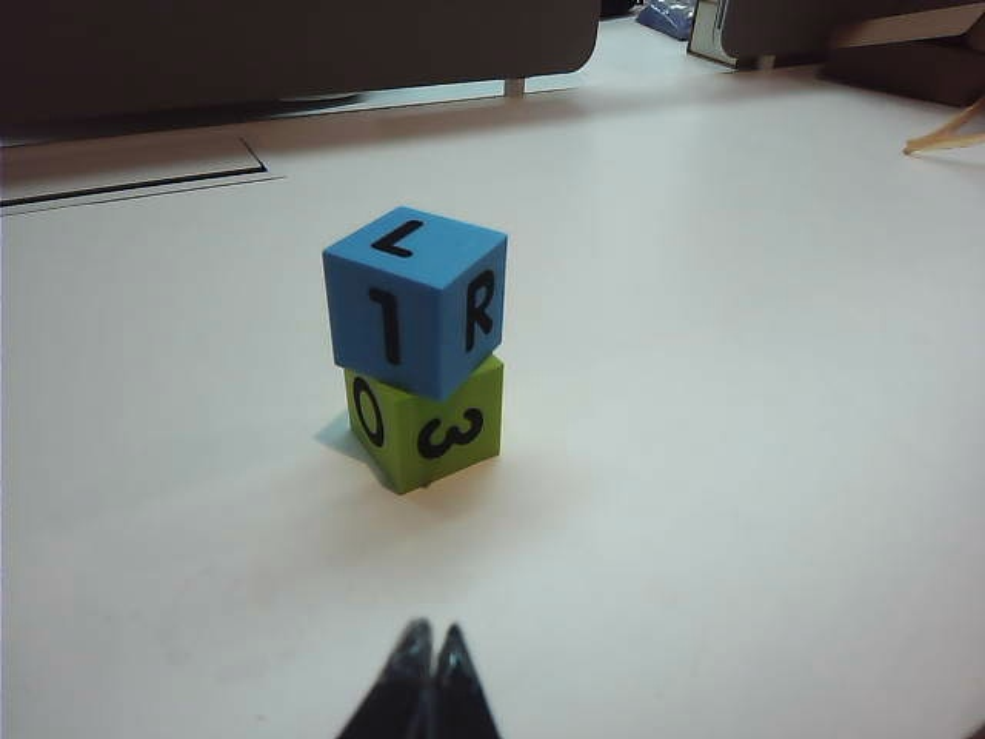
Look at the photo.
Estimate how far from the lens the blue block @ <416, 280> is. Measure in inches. 9.3in.
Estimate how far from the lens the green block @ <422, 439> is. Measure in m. 0.281m.
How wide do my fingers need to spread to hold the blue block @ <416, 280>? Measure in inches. 2.7in.
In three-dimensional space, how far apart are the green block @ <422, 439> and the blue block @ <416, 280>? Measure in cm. 7.3cm.
